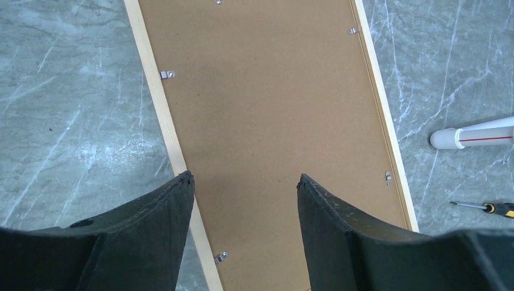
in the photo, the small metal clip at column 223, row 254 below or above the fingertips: Below.
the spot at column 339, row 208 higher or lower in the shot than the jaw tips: Lower.
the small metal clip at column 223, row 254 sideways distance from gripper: Left: 3.3 cm.
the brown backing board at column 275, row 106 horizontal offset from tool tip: Right: 3.0 cm.
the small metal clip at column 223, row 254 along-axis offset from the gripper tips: 1.8 cm.
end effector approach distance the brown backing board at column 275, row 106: 17.9 cm.
